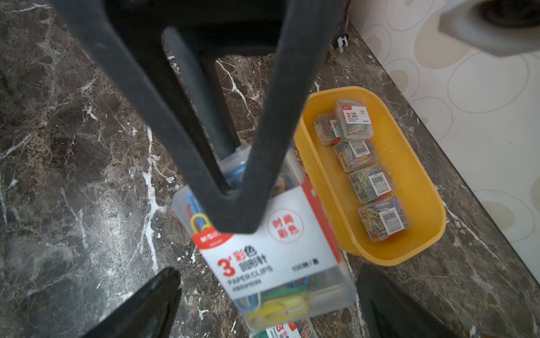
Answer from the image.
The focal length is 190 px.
[INFO] gripper advance to level with the shallow yellow plastic storage tub near 415,190: 7 inches.
[INFO] the shallow yellow plastic storage tub near 415,190 sideways correction: 9 inches right.
